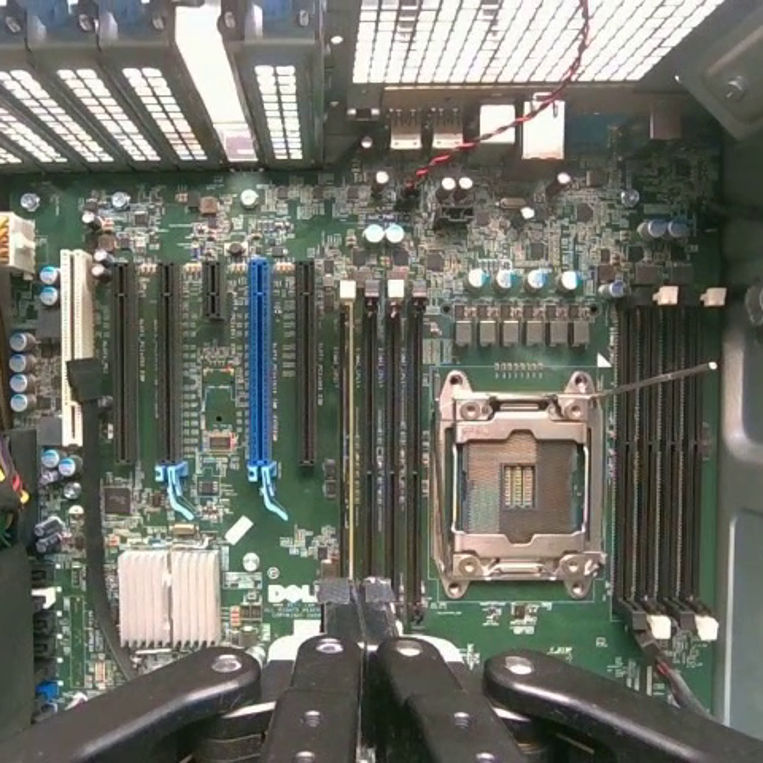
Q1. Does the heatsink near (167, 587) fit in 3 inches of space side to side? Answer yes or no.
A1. Yes.

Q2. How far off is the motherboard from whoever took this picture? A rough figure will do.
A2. 11 inches.

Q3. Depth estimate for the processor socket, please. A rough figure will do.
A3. 11 inches.

